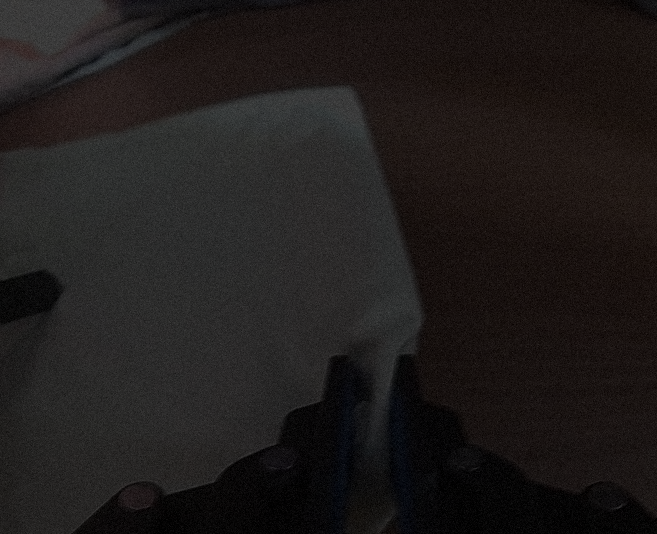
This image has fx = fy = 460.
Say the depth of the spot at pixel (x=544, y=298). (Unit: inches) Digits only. 6.4
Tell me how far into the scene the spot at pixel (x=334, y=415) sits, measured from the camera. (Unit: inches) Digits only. 3.6
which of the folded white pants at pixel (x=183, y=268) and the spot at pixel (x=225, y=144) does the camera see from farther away spot at pixel (x=225, y=144)
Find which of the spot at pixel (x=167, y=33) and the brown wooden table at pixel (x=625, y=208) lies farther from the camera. spot at pixel (x=167, y=33)
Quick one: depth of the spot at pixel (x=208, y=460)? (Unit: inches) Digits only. 5.8
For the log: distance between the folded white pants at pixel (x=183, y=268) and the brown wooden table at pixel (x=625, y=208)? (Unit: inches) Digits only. 7.6
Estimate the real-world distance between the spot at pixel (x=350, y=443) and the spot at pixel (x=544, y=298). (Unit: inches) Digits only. 4.3
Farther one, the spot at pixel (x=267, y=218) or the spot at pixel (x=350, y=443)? spot at pixel (x=267, y=218)
